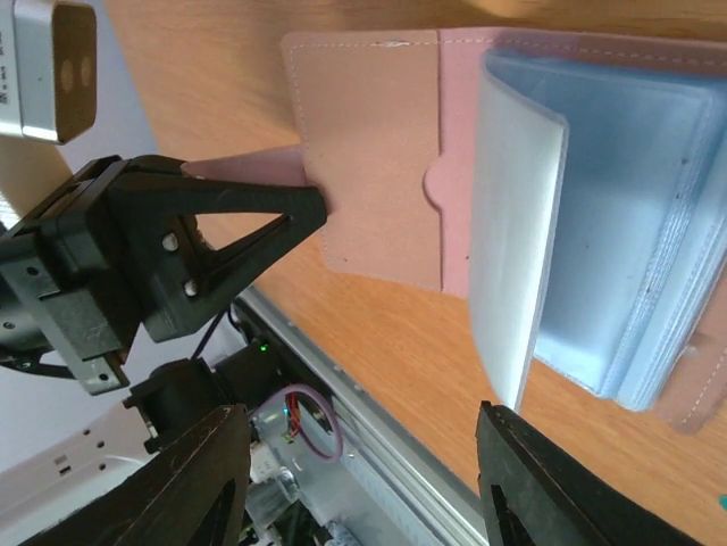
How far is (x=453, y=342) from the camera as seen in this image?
0.22 metres

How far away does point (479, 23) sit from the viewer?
0.13m

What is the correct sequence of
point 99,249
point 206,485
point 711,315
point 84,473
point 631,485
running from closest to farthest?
point 206,485, point 711,315, point 99,249, point 631,485, point 84,473

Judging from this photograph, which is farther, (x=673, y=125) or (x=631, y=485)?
(x=631, y=485)

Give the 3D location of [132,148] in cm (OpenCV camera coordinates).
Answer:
(-30.5, -16.2, 59.3)

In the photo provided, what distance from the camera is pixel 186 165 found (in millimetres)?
181

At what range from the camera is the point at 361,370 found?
33.5 cm

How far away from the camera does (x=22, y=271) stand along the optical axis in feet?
0.45

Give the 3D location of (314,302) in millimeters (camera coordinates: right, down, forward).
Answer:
(-36, 25, 352)

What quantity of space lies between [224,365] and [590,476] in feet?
1.44

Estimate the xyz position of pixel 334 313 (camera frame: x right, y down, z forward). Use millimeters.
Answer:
(-19, 32, 329)

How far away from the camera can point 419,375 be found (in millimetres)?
267

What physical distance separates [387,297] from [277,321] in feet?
0.80

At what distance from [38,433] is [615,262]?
32.66 inches

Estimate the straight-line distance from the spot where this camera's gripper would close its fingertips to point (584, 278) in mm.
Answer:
73

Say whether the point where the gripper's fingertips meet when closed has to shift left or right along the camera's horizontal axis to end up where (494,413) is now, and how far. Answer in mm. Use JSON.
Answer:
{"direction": "right", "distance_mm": 26}

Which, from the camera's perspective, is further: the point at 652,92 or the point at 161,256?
the point at 161,256

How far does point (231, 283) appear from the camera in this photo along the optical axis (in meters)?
0.18

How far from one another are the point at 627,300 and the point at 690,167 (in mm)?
37

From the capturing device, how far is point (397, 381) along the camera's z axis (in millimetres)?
296

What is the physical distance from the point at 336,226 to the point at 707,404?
0.472 ft

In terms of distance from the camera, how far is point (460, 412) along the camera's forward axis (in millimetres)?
245

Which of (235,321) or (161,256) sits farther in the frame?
(235,321)

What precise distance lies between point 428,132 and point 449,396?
0.500 feet

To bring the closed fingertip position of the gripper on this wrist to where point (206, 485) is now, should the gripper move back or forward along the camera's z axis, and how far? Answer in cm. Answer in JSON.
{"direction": "back", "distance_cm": 2.1}

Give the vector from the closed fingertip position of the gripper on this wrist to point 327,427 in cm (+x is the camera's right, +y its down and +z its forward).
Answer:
(-3.3, 12.2, 34.6)

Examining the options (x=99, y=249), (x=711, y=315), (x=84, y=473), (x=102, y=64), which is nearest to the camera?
(x=711, y=315)
